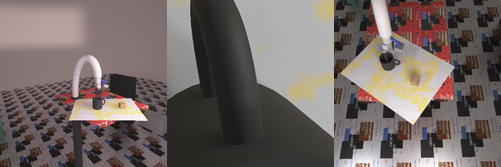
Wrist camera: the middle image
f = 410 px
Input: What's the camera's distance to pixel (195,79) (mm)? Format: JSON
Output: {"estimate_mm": 161}
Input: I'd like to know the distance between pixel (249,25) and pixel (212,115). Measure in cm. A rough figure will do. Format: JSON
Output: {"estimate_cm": 5}
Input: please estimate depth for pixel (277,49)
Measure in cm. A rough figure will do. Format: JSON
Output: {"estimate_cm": 17}
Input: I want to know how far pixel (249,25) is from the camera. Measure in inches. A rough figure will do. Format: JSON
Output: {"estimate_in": 6}
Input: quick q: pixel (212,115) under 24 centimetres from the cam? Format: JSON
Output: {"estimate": true}
